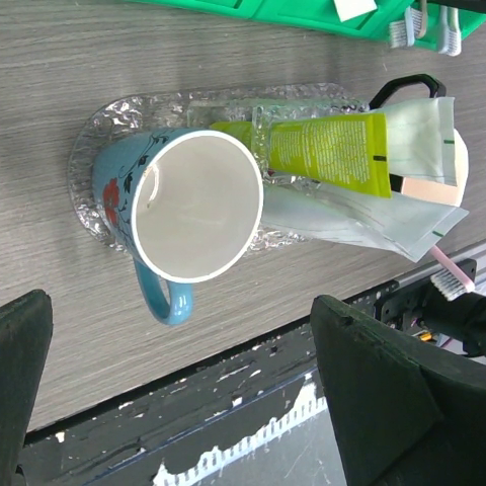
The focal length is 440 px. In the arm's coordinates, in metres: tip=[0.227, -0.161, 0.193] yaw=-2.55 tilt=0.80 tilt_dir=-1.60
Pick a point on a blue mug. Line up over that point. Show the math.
Blue mug: pixel (176, 177)
Going straight down, the gripper lands at: (48, 215)
Error right in the image ≈ 0.081 m
Error up in the image ≈ 0.024 m
Image right, in the arm's axes = (cos(yaw), sin(yaw)) = (cos(-2.55), sin(-2.55)) = (-0.830, -0.558)
Image up, in the arm's axes = (-sin(yaw), cos(yaw)) = (0.558, -0.830)
Move = error right · image right + error up · image up = 0.081 · (-0.830, -0.558) + 0.024 · (0.558, -0.830) = (-0.054, -0.065) m
Goal = tip + move = (0.227, -0.161) + (-0.054, -0.065) = (0.173, -0.226) m
Length of the move = √((-0.054)² + (-0.065)²) = 0.085 m
Lined up to begin with (within 0.02 m)? 0.085 ≥ 0.02, so no
